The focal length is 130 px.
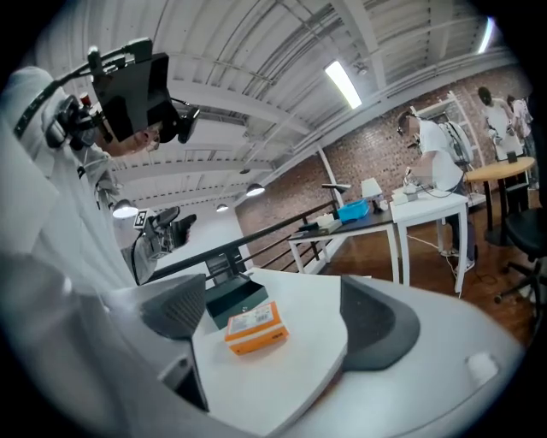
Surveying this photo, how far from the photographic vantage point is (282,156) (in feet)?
12.416

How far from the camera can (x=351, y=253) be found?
6.325 ft

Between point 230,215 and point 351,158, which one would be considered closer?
point 351,158

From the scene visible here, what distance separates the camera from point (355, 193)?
8.598 feet

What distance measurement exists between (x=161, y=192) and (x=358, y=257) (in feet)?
16.616

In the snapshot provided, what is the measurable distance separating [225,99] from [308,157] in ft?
8.226

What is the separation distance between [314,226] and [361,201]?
0.651 m

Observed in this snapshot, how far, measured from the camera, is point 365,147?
220.8cm

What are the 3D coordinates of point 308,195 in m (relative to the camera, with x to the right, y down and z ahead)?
(0.961, -0.553, 3.485)

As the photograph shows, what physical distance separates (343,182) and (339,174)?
198mm

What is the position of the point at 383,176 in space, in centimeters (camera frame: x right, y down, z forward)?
(224.2, -79.1, 210.9)

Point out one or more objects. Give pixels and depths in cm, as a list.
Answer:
- box (235, 299): 52.1 cm
- pack (255, 328): 27.0 cm

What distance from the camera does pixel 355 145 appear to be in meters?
2.345

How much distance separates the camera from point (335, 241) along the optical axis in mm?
2502

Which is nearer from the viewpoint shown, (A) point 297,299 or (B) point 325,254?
(A) point 297,299

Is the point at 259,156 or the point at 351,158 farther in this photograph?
the point at 259,156

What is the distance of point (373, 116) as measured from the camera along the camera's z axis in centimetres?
184.5

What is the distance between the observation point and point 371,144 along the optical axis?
2098 millimetres
